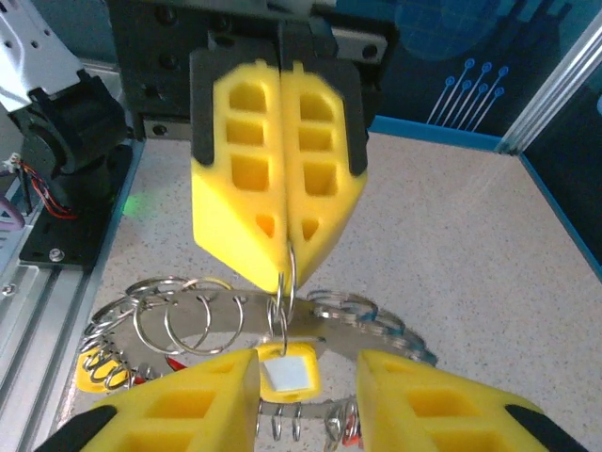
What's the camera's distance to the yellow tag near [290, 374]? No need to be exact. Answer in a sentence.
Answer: The depth is 111 millimeters.
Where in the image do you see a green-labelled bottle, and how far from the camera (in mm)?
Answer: There isn't a green-labelled bottle in this view.
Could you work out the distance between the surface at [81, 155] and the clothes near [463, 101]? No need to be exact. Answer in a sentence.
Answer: I'd need a view that shows the clothes, and this one doesn't.
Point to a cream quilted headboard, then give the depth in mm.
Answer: This photo doesn't show any cream quilted headboard.
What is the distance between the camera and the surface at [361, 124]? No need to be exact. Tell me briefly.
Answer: Close to 112 millimeters.
